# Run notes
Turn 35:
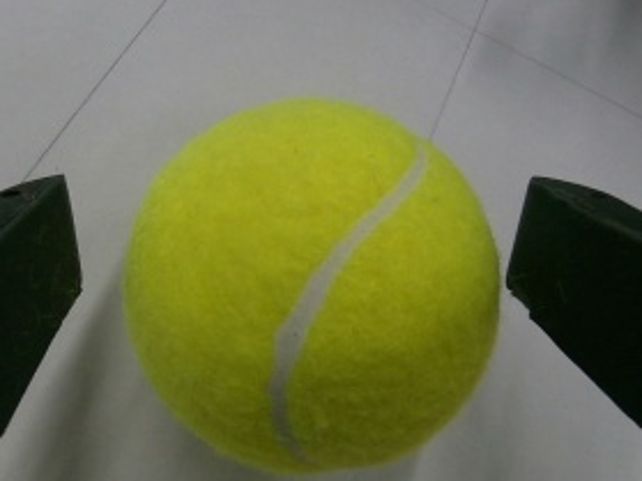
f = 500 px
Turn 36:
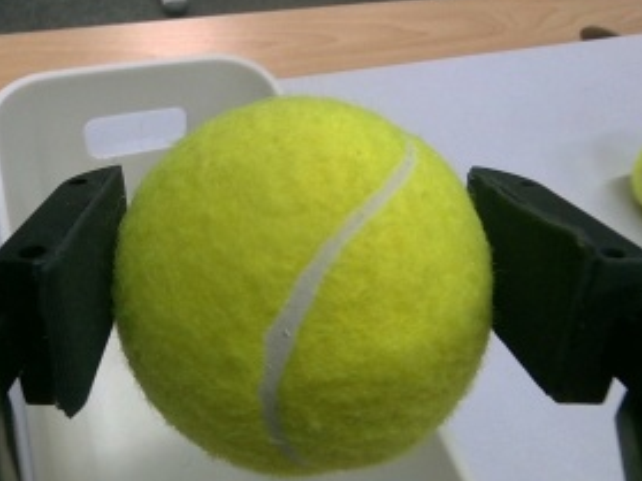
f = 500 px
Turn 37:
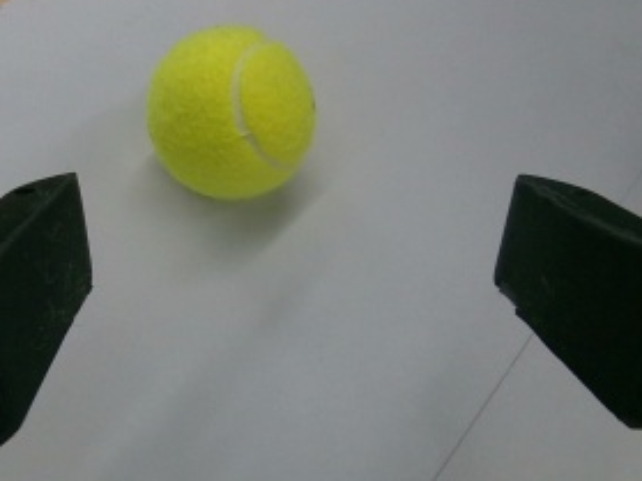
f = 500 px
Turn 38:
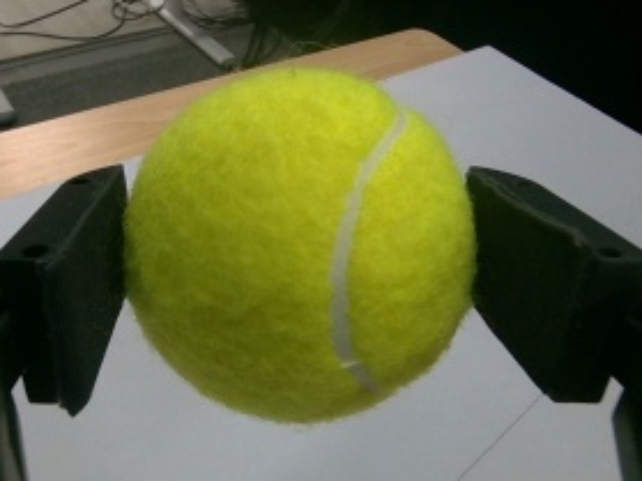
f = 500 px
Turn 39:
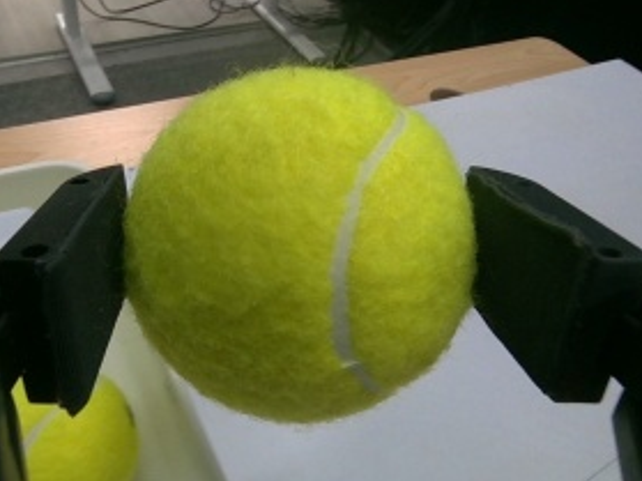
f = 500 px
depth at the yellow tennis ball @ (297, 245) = 0.08 metres
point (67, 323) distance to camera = 0.07 metres
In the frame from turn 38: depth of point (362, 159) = 0.08 metres
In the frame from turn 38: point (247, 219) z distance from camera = 0.08 metres
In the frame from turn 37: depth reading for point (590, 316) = 0.08 metres
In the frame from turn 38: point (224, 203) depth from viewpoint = 0.08 metres
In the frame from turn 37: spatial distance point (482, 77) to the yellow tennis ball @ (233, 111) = 0.18 metres
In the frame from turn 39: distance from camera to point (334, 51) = 2.01 metres
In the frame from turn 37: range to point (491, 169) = 0.26 metres
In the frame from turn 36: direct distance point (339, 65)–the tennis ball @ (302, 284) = 0.34 metres
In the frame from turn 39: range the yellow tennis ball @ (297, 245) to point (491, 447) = 0.23 metres
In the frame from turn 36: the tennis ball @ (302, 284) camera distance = 0.07 metres
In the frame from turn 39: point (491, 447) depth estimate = 0.27 metres
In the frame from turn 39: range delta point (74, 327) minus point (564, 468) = -0.20 metres
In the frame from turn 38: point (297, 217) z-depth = 0.08 metres
